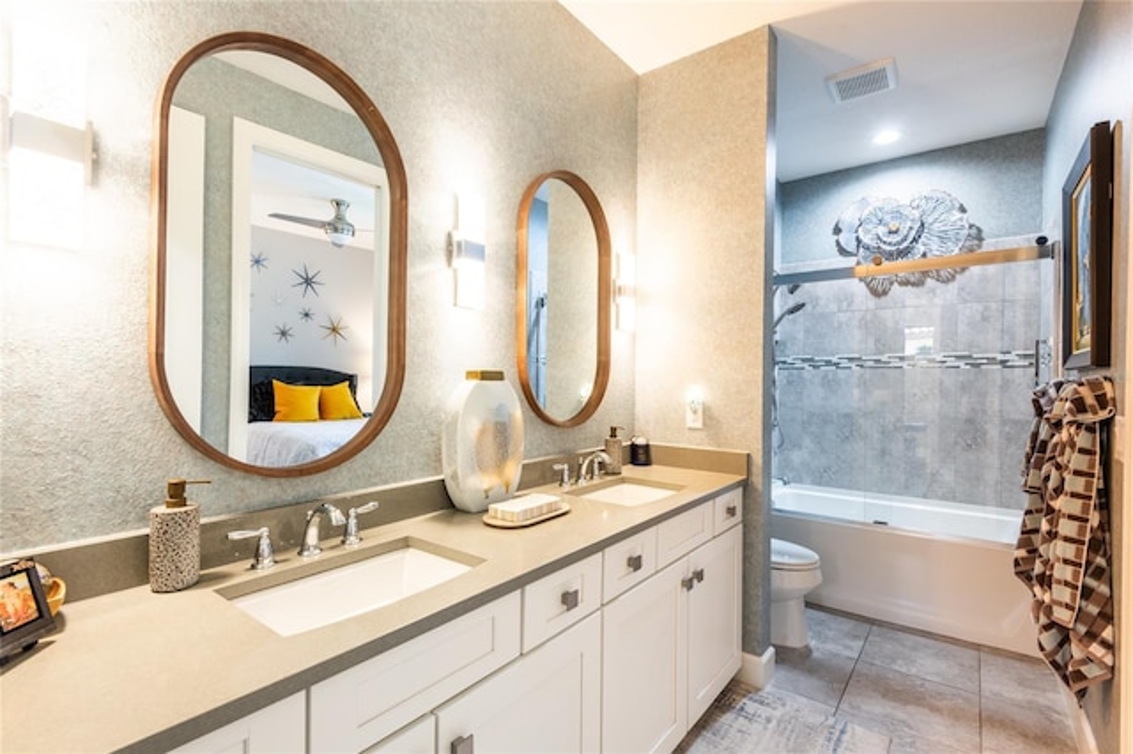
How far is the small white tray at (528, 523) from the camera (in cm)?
147.6
